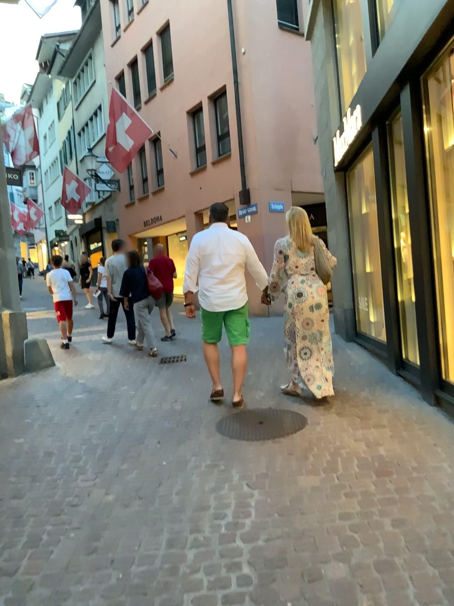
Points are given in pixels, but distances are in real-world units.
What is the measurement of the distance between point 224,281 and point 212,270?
0.46 feet

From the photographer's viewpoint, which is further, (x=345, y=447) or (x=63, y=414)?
(x=63, y=414)

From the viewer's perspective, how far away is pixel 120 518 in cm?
265

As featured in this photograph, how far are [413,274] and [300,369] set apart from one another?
4.00ft

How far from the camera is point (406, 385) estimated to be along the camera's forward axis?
4363 millimetres

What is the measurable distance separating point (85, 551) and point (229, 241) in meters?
2.64

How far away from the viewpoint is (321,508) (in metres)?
2.52

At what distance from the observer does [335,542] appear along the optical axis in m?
2.22

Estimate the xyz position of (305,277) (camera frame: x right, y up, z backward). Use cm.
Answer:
(68, 17, -431)

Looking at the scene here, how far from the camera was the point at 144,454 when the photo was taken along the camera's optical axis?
11.5 ft

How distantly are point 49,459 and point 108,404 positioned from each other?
1278mm

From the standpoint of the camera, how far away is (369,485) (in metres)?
2.71

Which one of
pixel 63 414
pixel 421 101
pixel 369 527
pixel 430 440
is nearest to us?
pixel 369 527

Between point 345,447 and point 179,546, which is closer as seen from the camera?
point 179,546

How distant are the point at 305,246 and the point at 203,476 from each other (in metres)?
2.15

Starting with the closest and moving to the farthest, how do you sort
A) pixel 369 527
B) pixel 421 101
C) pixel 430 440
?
pixel 369 527, pixel 430 440, pixel 421 101

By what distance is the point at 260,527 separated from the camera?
2.42 meters

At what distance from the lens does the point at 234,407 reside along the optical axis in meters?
4.41

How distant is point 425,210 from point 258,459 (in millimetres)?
2246

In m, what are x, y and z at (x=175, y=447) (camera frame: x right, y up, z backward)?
(-0.36, -1.07, -3.59)

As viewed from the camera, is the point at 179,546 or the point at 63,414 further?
the point at 63,414

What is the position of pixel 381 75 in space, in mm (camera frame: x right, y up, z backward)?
(1256, 1790, -4098)

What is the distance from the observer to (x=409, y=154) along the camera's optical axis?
3971 mm
